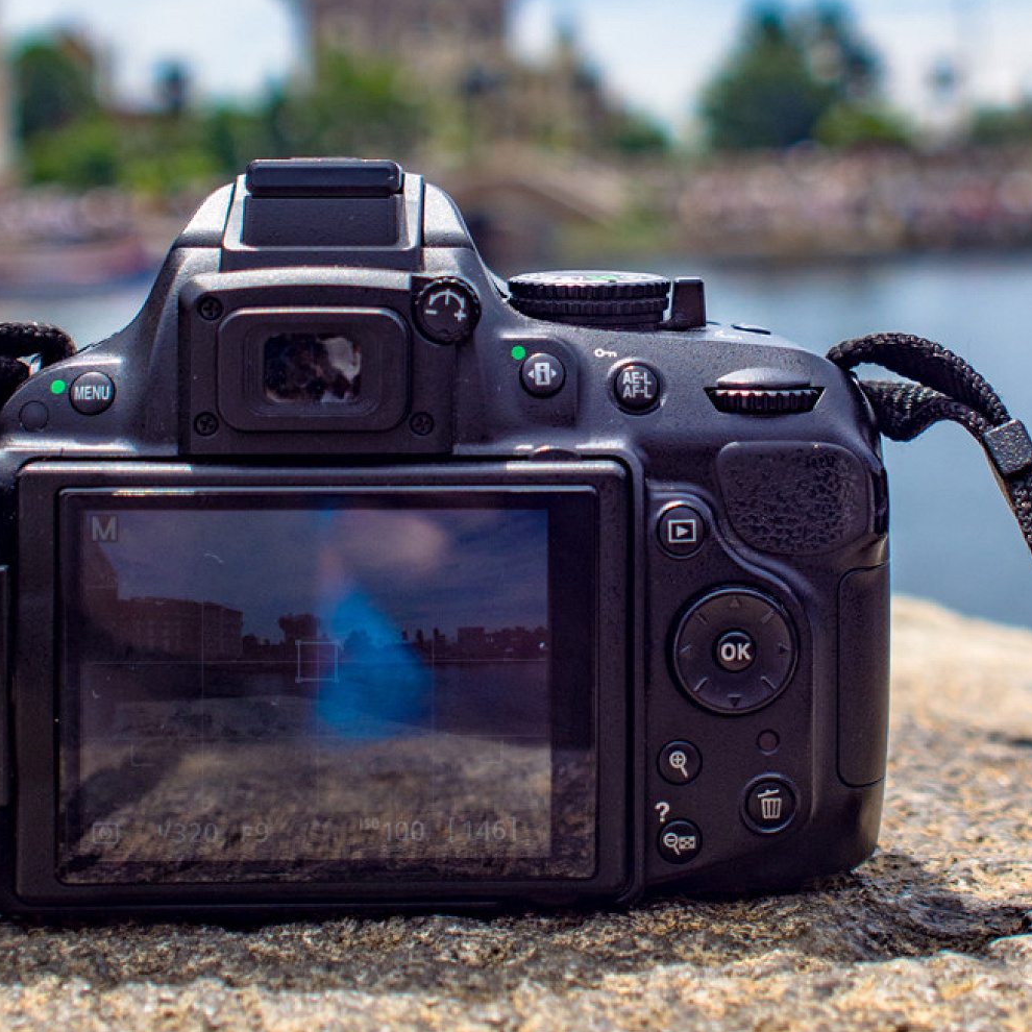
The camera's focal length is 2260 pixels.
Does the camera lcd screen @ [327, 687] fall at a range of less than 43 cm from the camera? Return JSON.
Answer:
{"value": true}
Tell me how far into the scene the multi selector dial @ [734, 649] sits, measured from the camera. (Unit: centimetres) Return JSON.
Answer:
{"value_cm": 31}
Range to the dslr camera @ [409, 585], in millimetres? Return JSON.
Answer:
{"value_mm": 305}
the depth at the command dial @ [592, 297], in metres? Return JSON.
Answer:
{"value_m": 0.32}
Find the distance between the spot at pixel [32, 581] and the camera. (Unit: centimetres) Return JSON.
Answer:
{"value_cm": 30}
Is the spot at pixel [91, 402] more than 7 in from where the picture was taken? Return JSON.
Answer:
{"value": true}
